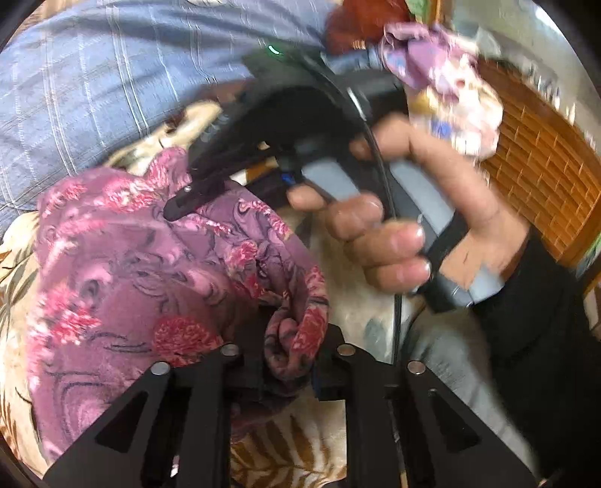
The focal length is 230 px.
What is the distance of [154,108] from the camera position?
307 mm

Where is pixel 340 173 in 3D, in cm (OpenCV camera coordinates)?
(2.6, -3.7, 11.3)

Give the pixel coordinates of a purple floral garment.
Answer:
[124, 270]

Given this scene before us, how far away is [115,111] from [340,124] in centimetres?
40.6

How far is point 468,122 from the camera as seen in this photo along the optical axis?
1.025 ft

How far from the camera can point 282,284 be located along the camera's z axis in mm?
123

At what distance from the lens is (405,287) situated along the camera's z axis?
0.314 feet

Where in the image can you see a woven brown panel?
[537, 176]

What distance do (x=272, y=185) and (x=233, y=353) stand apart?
12.8 cm

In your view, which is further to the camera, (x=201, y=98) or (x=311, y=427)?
(x=201, y=98)

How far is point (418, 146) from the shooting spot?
9.6 centimetres

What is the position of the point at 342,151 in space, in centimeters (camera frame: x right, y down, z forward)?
(2.8, -5.0, 11.4)

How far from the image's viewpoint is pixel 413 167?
0.104 metres

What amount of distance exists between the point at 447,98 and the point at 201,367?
1.801ft

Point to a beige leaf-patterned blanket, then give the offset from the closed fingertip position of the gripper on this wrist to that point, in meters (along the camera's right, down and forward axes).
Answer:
(308,443), offset (0.015, 0.118, 0.000)

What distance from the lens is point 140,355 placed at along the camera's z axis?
0.270 feet

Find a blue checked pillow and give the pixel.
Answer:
[94,86]

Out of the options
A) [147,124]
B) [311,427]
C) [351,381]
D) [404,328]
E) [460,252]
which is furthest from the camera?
[147,124]

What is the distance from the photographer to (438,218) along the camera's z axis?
0.095m

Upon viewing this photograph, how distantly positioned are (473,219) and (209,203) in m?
0.159

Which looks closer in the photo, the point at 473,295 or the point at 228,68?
the point at 473,295
